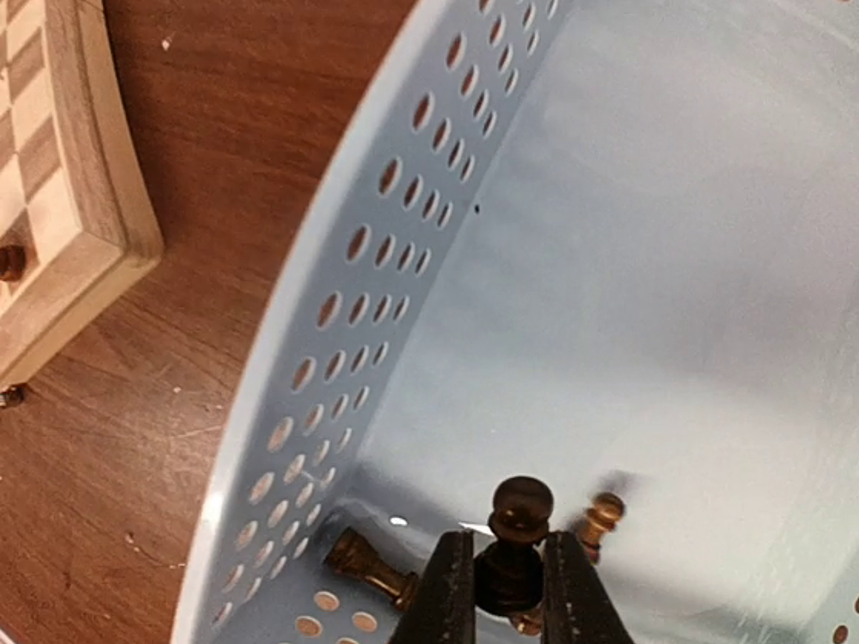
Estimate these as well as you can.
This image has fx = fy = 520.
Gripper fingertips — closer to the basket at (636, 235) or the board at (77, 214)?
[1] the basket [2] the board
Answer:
1
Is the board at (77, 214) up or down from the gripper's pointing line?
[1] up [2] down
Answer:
1
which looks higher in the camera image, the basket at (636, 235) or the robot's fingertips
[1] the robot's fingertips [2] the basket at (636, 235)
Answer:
2
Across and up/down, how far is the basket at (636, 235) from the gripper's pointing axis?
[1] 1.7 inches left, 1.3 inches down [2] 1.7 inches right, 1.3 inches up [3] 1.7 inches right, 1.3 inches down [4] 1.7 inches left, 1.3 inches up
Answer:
2
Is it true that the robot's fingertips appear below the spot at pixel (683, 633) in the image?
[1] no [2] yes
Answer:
1
